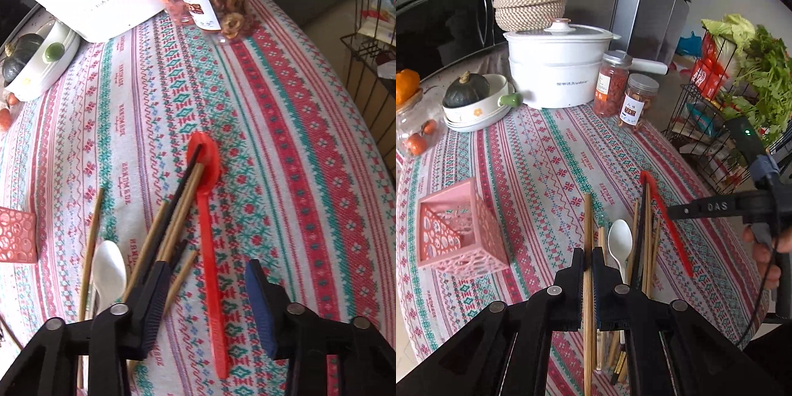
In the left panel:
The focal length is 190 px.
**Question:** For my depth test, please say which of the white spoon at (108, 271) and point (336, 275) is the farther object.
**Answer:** the white spoon at (108, 271)

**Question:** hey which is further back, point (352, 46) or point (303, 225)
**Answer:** point (352, 46)

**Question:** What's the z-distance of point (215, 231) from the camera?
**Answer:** 159mm

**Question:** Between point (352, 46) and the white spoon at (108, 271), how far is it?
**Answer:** 456mm

